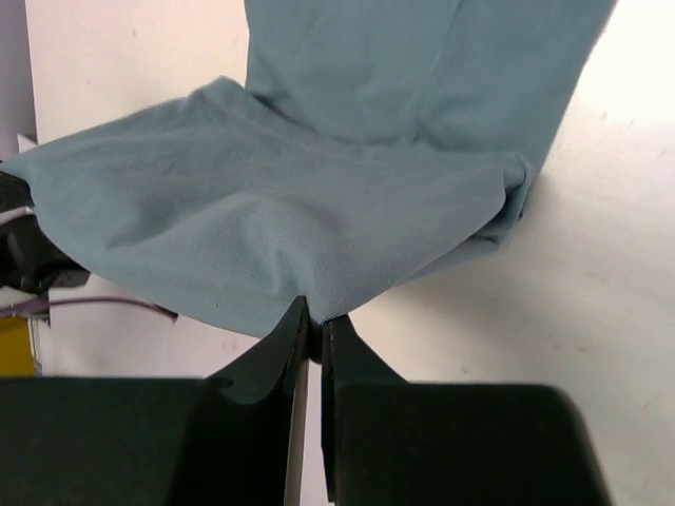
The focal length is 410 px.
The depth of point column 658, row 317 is 24.8 centimeters.
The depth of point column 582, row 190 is 25.3 centimeters.
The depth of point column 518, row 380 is 30.7 centimeters.
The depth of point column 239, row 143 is 30.0 centimeters.
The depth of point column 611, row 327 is 26.3 centimeters.
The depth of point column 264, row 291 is 15.9 centimeters.
